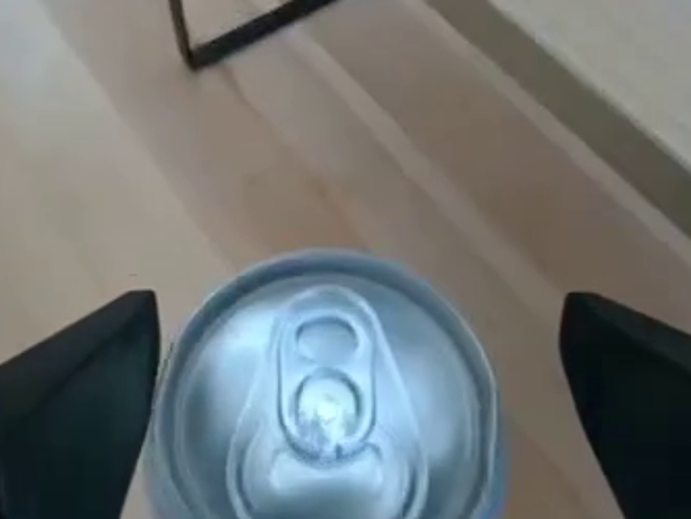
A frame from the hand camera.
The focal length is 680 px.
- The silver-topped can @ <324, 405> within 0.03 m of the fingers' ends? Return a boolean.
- True
